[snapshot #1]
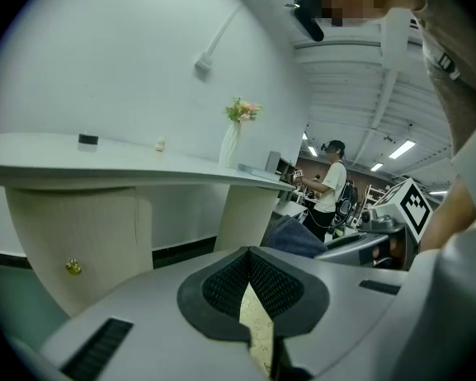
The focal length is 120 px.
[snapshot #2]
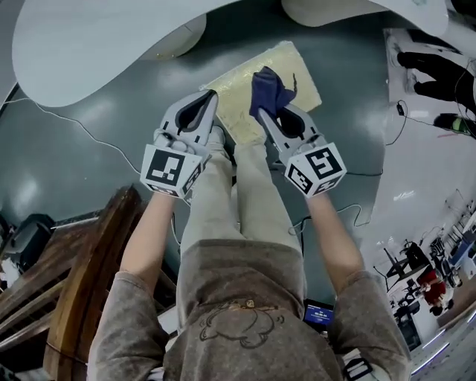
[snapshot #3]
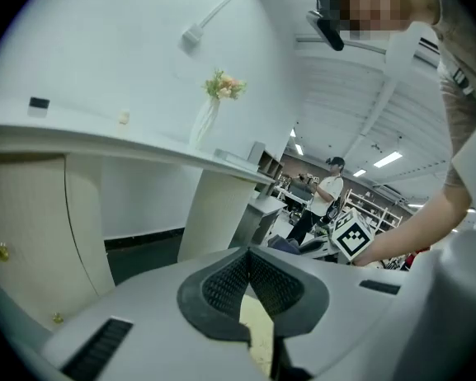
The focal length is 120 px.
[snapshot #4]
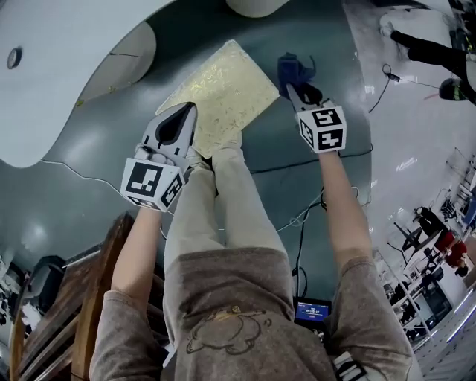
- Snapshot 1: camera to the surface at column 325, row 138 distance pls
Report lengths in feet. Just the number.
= 11.9
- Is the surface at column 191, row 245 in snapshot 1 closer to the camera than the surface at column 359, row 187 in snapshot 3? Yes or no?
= yes
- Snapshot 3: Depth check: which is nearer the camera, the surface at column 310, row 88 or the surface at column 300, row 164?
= surface at column 310, row 88
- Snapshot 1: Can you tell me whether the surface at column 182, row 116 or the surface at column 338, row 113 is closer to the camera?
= surface at column 182, row 116
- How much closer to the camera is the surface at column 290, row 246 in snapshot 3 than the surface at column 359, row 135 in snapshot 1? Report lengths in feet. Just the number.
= 6.7
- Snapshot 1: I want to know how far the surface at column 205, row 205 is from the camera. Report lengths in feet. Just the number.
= 3.1
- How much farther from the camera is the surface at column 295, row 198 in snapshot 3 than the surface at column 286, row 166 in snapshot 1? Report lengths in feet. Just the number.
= 7.1
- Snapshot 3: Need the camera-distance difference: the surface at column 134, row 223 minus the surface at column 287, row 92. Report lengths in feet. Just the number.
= -2.0
